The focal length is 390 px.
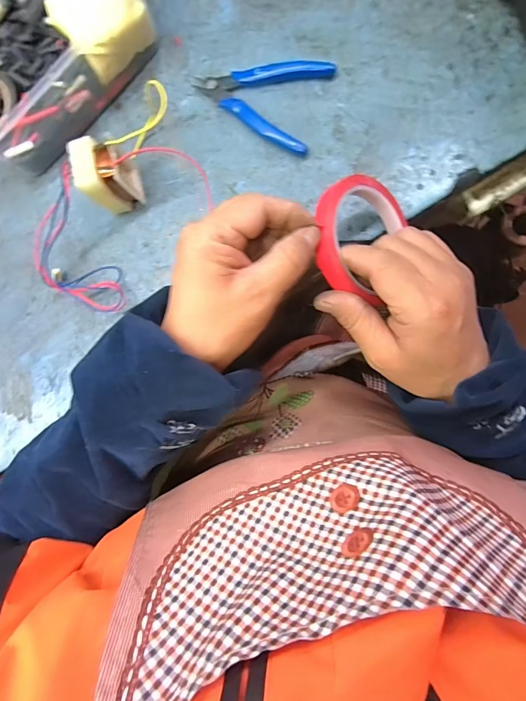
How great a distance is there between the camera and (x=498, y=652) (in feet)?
0.509

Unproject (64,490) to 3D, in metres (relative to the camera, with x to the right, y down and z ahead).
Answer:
(-0.144, 0.101, 0.279)

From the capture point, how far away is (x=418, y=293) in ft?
0.791

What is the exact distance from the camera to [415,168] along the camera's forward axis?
0.328 metres

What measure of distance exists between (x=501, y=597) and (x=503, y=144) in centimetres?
33.1

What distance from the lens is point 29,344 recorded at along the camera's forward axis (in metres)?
0.383

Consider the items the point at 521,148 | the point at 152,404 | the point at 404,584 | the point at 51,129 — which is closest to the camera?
the point at 404,584

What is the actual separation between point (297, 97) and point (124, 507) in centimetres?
37.7

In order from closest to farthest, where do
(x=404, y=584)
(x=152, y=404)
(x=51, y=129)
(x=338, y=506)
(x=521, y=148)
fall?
(x=404, y=584) < (x=338, y=506) < (x=152, y=404) < (x=521, y=148) < (x=51, y=129)

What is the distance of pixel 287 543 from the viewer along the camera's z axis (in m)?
0.205

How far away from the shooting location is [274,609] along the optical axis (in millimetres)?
167

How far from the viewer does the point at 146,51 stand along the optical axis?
14.45 inches

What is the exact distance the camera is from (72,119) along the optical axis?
1.180 feet

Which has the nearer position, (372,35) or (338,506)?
(338,506)

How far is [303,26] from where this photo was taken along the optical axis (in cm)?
34.8

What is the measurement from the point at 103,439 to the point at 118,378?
4.3 cm

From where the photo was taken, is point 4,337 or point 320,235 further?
point 4,337

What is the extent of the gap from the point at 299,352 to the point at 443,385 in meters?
0.219

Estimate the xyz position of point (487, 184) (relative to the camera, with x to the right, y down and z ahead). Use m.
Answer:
(0.202, -0.149, 0.347)

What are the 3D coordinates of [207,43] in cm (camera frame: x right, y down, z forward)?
(-5.2, -28.9, 36.5)

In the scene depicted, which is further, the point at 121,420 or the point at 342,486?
the point at 121,420

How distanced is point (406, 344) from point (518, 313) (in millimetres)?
1026

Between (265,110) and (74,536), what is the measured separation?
0.390 meters
